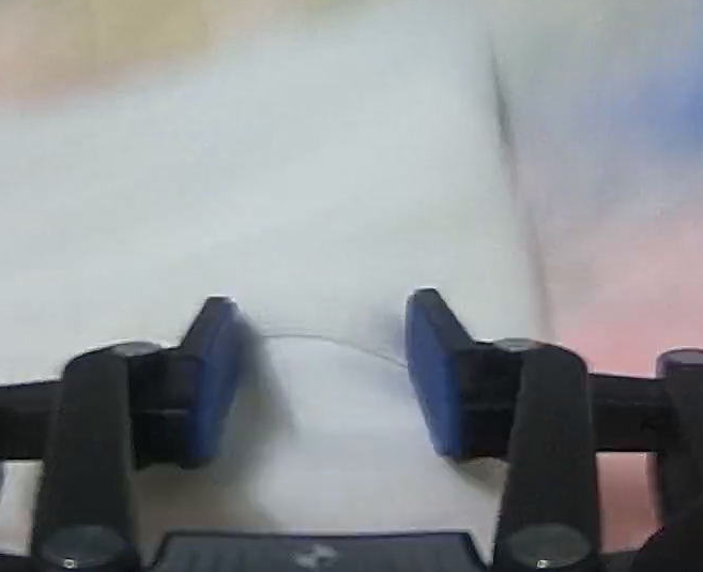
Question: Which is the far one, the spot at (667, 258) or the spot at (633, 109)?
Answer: spot at (633, 109)

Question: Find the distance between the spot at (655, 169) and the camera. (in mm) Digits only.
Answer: 248

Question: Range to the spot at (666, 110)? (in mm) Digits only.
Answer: 269

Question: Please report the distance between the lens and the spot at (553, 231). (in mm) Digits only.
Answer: 241

